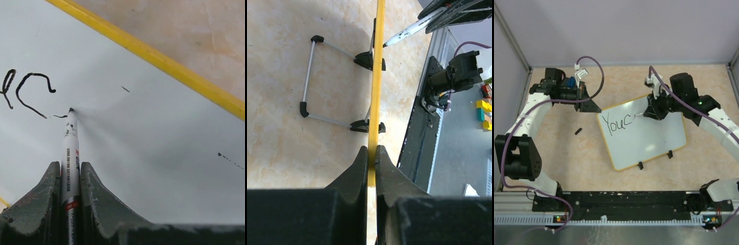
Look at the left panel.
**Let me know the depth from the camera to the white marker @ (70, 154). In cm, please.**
Approximately 13.7 centimeters.

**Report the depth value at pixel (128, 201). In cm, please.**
Maybe 21.7 centimeters.

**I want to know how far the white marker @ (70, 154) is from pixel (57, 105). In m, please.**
~0.065 meters

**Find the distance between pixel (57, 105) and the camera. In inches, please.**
About 7.6 inches from the camera.

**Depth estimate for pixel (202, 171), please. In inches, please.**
It's 6.6 inches away.

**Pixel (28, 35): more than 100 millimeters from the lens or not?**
Yes.

